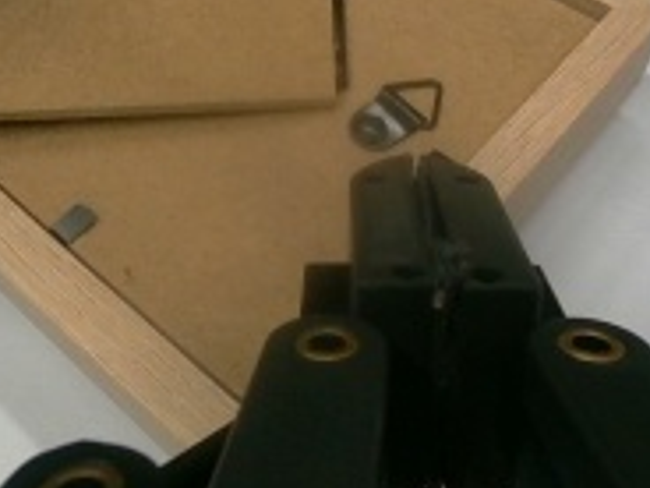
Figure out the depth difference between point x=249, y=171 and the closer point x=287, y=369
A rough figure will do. about 6cm
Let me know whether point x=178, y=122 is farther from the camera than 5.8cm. yes
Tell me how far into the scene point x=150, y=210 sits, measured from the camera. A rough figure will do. about 12cm
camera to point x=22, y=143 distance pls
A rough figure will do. about 13cm
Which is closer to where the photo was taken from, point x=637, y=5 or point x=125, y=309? point x=125, y=309
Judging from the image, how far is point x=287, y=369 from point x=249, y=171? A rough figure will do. about 6cm
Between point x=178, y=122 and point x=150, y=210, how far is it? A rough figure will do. about 2cm
